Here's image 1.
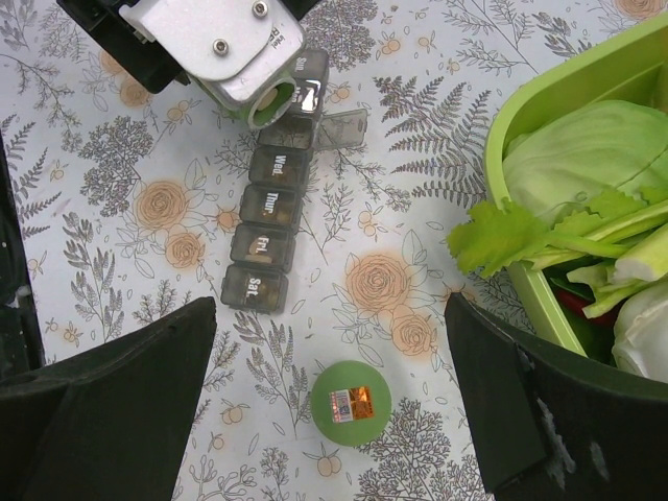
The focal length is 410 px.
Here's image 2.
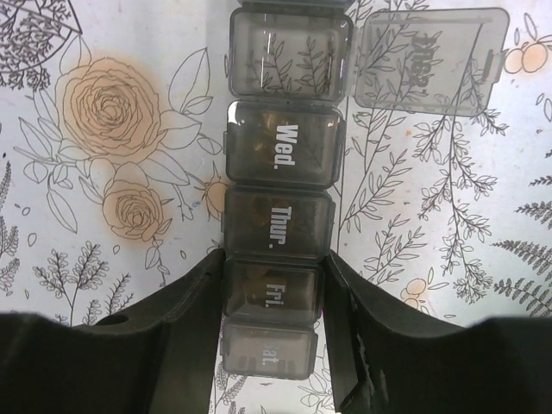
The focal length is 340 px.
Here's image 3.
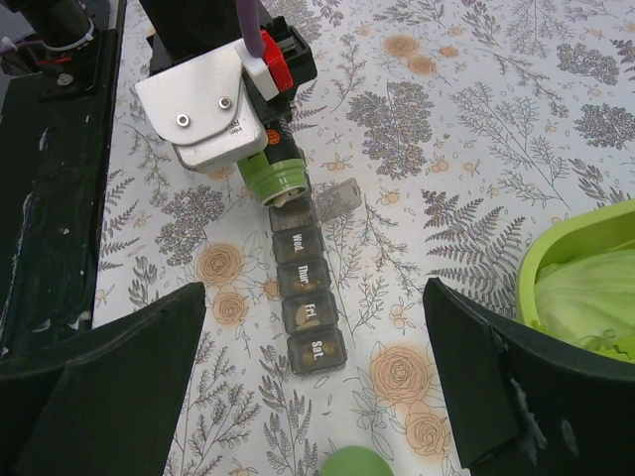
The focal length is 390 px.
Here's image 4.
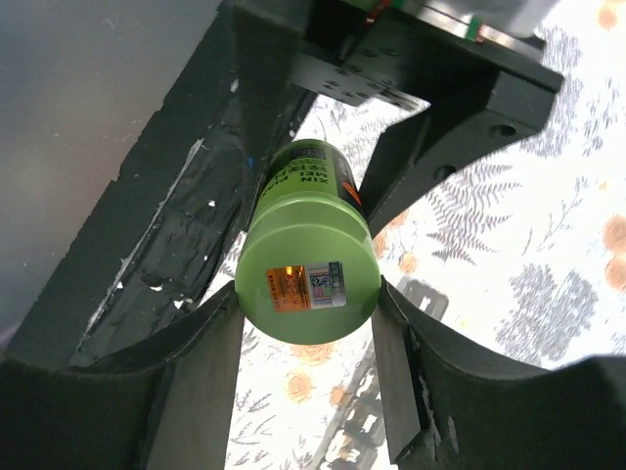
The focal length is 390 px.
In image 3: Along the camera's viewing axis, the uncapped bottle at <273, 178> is 28.5 centimetres out.
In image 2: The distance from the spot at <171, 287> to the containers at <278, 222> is 4.3 centimetres.
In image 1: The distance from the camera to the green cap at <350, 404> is 24.5 centimetres.
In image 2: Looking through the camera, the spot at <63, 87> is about 12.8 centimetres away.
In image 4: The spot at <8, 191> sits 35.9 centimetres from the camera.
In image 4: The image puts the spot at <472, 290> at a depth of 36.7 centimetres.
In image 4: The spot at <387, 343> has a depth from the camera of 8.6 centimetres.
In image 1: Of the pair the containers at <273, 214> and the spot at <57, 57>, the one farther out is the spot at <57, 57>.
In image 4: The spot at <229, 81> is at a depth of 38.3 centimetres.
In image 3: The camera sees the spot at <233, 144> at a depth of 17.5 centimetres.
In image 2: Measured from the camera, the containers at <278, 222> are 12.1 centimetres away.
